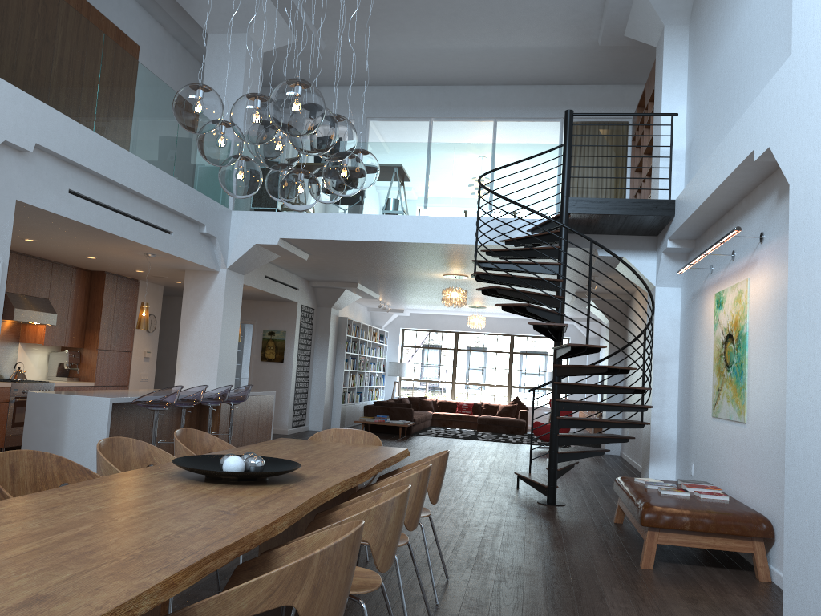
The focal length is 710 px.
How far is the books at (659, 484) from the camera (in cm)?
607.2
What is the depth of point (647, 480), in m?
6.378
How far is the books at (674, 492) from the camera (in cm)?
580.2
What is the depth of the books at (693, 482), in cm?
636.4
